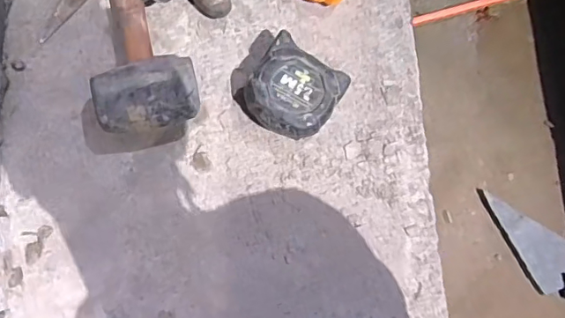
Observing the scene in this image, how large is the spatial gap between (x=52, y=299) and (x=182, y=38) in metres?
0.284

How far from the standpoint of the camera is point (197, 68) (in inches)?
19.76

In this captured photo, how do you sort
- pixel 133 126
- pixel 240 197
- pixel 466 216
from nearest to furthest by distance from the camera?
pixel 133 126 → pixel 240 197 → pixel 466 216

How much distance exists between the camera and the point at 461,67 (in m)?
1.352

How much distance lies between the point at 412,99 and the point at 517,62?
3.259ft

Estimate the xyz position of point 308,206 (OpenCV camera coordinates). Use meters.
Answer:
(0.022, 0.045, 0.499)

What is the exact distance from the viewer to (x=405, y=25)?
1.772ft

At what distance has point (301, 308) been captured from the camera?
483 millimetres

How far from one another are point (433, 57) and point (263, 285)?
3.320 ft

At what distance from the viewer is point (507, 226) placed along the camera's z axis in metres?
1.304

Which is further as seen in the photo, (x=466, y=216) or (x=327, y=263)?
(x=466, y=216)

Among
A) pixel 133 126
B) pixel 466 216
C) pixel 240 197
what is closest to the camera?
pixel 133 126

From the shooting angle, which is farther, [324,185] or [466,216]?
[466,216]

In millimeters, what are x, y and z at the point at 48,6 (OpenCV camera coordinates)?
(-245, -159, 488)

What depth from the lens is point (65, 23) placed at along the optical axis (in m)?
0.489

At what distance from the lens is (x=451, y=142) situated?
130.8 cm

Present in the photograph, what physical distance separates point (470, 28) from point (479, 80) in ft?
0.481

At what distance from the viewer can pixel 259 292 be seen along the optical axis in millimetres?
481

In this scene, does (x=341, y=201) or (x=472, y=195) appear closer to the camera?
(x=341, y=201)

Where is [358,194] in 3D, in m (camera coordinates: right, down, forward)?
(0.070, 0.033, 0.507)

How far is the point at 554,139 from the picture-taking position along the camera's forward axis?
134.2cm

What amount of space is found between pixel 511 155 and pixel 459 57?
0.274 meters

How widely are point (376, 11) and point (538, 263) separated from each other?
98.4cm
